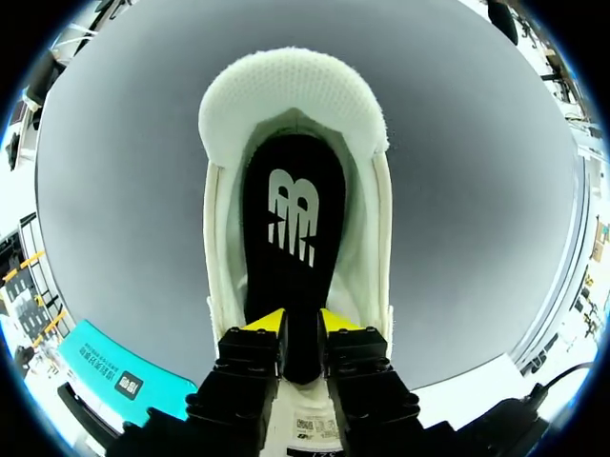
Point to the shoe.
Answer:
[287, 86]

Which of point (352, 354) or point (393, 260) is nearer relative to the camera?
point (352, 354)

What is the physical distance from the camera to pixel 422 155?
14.0cm

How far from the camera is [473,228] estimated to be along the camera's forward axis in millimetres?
158

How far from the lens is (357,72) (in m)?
0.120

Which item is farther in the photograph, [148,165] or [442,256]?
[442,256]

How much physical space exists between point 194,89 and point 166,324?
0.279m

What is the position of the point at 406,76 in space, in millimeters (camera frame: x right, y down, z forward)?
(89, -136, 117)

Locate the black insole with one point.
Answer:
(291, 239)

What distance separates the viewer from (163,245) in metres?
0.169

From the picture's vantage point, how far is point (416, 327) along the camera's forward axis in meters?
0.197

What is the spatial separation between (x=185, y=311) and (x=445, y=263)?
0.967ft

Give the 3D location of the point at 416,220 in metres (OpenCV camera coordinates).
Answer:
(0.100, -0.011, 0.157)

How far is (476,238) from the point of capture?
0.161m

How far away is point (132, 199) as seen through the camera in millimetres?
155

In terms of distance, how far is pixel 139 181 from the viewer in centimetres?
14.9

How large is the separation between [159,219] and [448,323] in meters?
0.363

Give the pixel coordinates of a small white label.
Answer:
[307,425]

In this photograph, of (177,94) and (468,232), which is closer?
(177,94)

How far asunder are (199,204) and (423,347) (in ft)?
1.061
